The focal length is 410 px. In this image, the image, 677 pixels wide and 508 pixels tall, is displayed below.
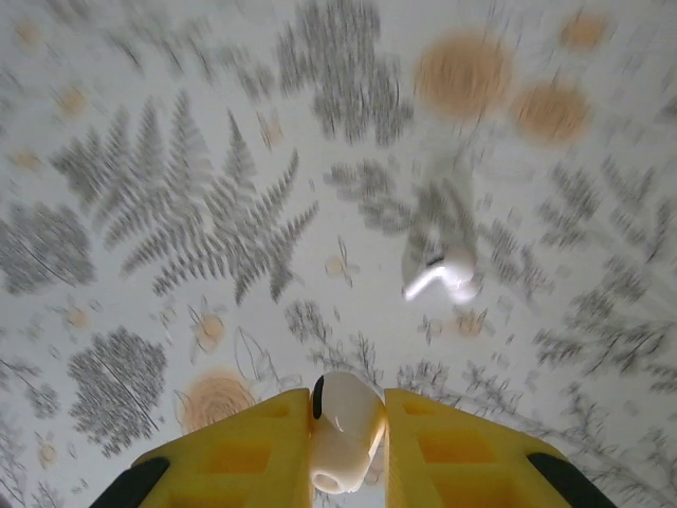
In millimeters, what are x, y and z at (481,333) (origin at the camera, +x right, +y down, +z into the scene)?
(60, 34, 176)

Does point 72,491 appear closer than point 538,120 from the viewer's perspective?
No

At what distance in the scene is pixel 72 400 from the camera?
215mm

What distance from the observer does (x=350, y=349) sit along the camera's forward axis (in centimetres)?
18.7

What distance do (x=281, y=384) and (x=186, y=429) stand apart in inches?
2.13

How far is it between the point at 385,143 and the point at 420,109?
2.2 cm

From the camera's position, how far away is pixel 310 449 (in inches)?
3.08

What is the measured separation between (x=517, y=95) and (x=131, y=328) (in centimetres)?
21.7

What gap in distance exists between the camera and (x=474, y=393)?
0.174 meters

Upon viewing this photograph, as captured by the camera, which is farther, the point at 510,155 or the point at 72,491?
the point at 72,491

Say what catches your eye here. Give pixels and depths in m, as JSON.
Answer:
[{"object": "table", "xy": [160, 212], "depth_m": 0.214}]

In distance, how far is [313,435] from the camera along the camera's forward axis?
0.079 metres

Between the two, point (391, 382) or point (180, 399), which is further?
point (180, 399)

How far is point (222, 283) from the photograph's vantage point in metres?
0.203

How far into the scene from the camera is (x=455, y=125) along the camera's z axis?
0.611 ft

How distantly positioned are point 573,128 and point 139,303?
0.222m

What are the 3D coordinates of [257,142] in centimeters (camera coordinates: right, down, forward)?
(-4.2, -5.6, 20.6)

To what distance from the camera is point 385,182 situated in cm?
19.1
